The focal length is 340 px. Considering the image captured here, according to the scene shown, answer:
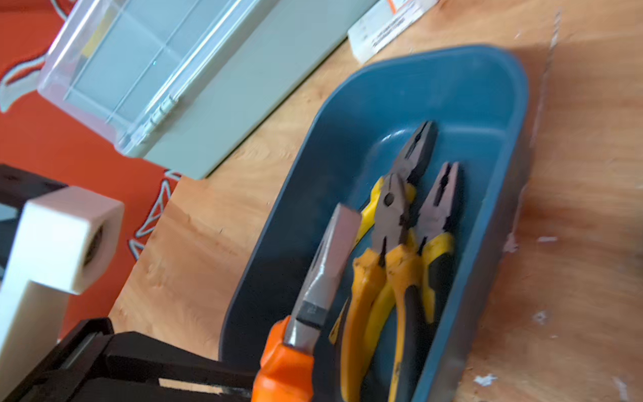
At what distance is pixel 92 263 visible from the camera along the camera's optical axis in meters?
0.14

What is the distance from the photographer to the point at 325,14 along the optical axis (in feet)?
1.36

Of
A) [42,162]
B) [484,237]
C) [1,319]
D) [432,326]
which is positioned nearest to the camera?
[1,319]

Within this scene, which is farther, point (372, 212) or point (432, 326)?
point (372, 212)

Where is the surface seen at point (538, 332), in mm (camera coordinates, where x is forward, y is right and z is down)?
(170, 118, 67)

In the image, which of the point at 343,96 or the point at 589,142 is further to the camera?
the point at 343,96

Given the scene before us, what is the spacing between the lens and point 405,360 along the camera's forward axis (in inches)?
6.72

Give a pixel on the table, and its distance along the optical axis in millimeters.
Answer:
(623, 156), 179 millimeters

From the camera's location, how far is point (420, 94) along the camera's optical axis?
0.846 ft

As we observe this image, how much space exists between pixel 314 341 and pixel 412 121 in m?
0.21

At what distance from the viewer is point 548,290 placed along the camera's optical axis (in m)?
0.18

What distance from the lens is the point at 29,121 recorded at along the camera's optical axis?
54.6cm

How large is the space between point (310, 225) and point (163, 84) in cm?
26.2

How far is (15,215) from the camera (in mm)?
122

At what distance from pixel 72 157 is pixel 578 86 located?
26.31 inches

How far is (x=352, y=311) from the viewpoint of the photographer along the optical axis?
8.58 inches

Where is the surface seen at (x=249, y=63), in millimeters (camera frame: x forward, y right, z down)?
(431, -83, -151)

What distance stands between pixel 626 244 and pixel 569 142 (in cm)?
6.9
